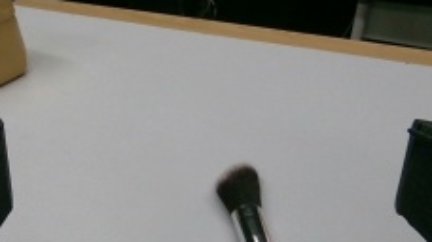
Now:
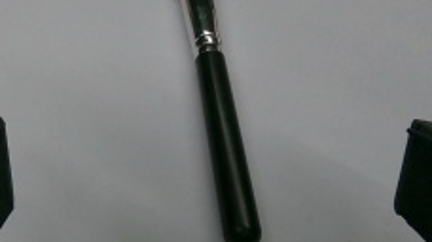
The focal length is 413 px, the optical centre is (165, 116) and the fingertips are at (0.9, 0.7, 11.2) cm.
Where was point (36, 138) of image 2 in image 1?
out of view
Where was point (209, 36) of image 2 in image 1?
out of view
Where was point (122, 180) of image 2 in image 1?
out of view
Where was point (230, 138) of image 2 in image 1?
out of view
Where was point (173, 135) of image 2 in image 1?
out of view
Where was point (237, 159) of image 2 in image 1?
out of view
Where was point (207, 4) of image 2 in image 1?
[261, 232]
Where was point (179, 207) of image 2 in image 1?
out of view
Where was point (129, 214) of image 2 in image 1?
out of view
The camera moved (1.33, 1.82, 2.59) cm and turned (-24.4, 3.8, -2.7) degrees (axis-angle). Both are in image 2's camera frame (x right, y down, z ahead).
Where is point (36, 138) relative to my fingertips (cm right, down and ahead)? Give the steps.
Same point in image 1: out of view, so can't triangulate
Estimated depth ~ 14.7 cm
Right of the camera = (x - centre x) * depth / focal length = (36 - 165) * 14.7 / 413 = -4.6 cm
Down from the camera = (y - centre y) * depth / focal length = (138 - 116) * 14.7 / 413 = 0.8 cm
Offset = (right, down, depth) - fingertips = (-4.6, 0.8, 14.7) - (0.9, 0.7, 11.2) = (-5.5, 0.1, 3.5) cm
If I closed now, would that point be between the fingertips? no
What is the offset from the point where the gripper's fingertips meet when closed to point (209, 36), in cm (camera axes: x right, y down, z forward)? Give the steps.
Same point in image 1: out of view, so can't triangulate
Estimated depth ~ 16.4 cm
Right of the camera = (x - centre x) * depth / focal length = (209 - 165) * 16.4 / 413 = 1.7 cm
Down from the camera = (y - centre y) * depth / focal length = (36 - 116) * 16.4 / 413 = -3.2 cm
Offset = (right, down, depth) - fingertips = (1.7, -3.2, 16.4) - (0.9, 0.7, 11.2) = (0.8, -3.9, 5.2) cm
If I closed now, would that point be between the fingertips? no
